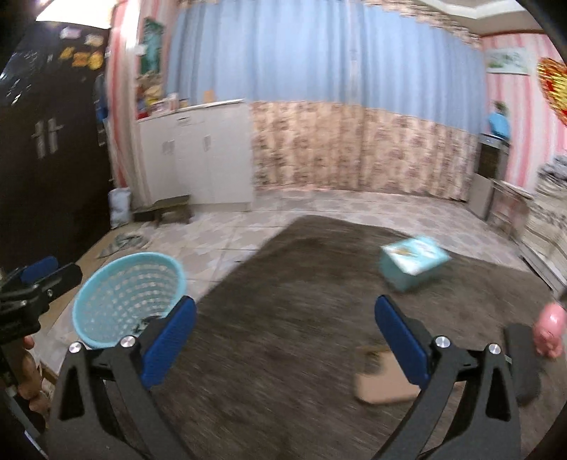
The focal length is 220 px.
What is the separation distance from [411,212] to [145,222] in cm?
250.9

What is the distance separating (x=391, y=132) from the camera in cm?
198.8

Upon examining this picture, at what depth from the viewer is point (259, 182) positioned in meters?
2.345

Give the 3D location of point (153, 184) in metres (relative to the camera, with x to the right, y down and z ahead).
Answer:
(-1.178, -0.434, 1.689)

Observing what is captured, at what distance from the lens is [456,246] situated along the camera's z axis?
134.7cm

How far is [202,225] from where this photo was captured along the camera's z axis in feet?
5.286

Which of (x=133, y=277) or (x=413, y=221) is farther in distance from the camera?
(x=413, y=221)

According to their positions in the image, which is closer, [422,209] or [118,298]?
[118,298]

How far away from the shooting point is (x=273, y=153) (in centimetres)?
218.3

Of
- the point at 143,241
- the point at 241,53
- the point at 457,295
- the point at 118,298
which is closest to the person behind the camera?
the point at 457,295

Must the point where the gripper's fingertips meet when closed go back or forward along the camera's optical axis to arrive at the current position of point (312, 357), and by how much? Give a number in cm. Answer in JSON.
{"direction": "forward", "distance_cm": 10.0}

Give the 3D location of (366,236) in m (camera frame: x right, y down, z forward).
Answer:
(0.178, 0.009, 0.447)

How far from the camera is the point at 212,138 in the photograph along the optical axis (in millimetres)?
1523

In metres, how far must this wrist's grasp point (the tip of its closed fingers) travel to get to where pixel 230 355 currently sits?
0.161

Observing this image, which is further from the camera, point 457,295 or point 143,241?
point 143,241

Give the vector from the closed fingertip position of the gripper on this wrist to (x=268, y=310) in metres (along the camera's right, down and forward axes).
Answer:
(-0.023, 0.072, 0.162)

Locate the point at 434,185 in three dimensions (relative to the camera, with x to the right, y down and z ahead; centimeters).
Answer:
(188.4, -59.0, 220.5)

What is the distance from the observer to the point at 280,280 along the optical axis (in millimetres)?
345

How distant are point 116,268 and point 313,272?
0.416m

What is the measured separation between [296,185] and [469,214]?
2173mm

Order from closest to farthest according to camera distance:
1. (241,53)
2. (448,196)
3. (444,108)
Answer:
(241,53), (444,108), (448,196)

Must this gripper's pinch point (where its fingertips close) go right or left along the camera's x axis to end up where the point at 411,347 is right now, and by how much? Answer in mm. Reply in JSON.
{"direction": "right", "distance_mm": 49}

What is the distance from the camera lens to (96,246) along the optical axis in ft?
4.321

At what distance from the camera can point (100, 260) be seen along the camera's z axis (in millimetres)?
1162

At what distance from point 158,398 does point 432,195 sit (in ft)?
9.836

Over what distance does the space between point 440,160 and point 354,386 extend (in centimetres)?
278.9

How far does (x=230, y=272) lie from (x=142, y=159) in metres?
1.816
